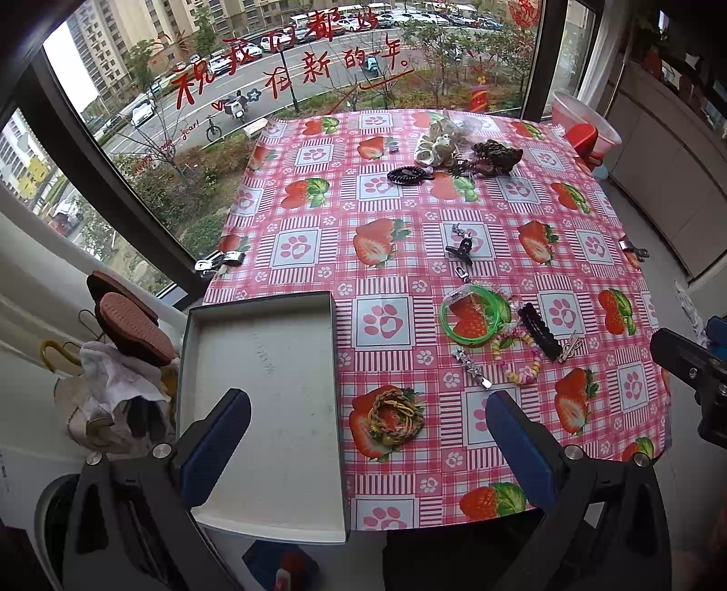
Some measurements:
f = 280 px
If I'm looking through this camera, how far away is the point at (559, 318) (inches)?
12.7 inches
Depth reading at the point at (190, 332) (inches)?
13.2 inches
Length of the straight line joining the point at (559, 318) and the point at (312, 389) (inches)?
13.4 inches
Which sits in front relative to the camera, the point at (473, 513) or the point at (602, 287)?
the point at (473, 513)
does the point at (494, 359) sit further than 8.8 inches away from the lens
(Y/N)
Y
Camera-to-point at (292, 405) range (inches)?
12.2 inches
